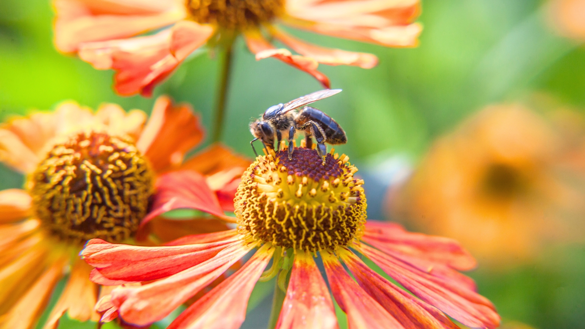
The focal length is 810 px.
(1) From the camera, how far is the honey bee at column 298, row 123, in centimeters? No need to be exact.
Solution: Approximately 12 cm.
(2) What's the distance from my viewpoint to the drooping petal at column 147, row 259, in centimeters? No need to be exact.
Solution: Around 10 cm.
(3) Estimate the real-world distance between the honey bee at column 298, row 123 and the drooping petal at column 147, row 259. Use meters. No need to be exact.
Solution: About 0.03 m.
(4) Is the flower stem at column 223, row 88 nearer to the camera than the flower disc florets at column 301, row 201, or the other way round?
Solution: The flower disc florets is closer to the camera.
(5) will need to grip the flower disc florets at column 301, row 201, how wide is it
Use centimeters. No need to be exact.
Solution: I'd estimate 2 cm.
